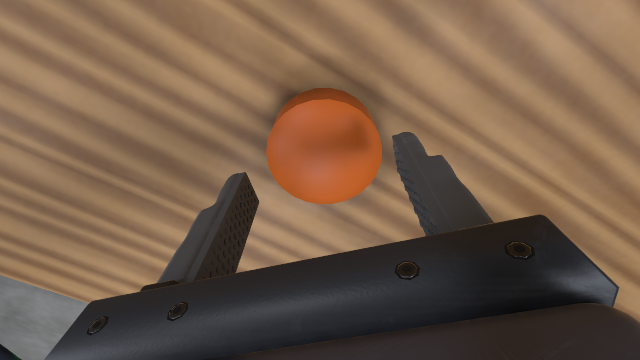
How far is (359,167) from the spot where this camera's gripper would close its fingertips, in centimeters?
4.0

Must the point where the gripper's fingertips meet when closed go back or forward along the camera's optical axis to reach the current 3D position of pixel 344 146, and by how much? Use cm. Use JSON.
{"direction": "forward", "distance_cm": 2.5}

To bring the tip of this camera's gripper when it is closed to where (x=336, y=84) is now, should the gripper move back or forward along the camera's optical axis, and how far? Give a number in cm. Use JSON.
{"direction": "forward", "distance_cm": 4.2}

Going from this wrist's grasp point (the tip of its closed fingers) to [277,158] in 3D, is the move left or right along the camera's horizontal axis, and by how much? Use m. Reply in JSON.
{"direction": "left", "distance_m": 0.027}

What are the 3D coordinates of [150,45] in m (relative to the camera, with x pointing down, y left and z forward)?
(-0.084, 0.105, 0.188)

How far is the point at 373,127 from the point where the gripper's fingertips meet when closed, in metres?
0.049

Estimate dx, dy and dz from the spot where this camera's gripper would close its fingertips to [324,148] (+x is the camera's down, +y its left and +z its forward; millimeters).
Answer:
(-14, -2, 26)

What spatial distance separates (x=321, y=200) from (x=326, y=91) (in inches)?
2.80

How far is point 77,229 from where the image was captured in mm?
264

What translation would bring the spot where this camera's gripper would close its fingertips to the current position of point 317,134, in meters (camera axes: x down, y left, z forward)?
(-0.022, 0.002, 0.022)

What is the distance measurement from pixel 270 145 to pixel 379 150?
0.068 m

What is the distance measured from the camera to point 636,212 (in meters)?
0.245

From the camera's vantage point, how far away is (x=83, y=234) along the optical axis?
0.877ft

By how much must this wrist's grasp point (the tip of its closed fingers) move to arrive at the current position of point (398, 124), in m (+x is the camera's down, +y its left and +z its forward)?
(-0.034, -0.054, 0.055)

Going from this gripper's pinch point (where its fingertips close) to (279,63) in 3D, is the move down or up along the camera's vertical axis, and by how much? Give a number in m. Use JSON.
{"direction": "up", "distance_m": 0.069}

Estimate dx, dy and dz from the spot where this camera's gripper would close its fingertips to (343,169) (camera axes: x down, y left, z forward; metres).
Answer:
(-0.002, -0.014, 0.033)

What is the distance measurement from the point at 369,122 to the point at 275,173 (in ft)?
0.223

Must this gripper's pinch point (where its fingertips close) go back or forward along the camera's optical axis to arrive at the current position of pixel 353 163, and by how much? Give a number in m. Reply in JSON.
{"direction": "forward", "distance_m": 0.031}

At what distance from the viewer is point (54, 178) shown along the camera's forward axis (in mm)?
238

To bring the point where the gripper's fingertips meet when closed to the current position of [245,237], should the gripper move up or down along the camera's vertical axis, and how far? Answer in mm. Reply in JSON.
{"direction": "down", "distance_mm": 31}
